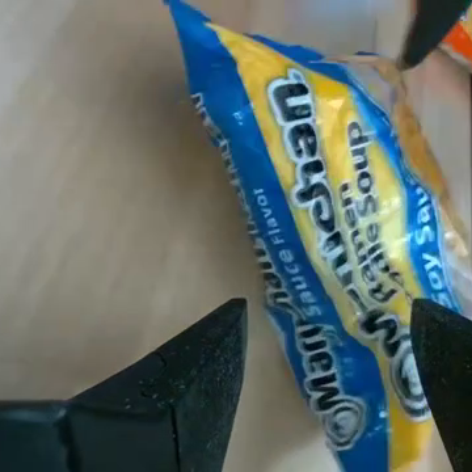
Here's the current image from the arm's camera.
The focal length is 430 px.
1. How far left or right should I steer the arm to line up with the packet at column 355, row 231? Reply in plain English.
Around 9 millimetres to the right.
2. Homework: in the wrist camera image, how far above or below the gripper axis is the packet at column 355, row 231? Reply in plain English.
About 17 millimetres up.
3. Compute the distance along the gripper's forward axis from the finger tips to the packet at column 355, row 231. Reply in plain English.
Roughly 15 millimetres.
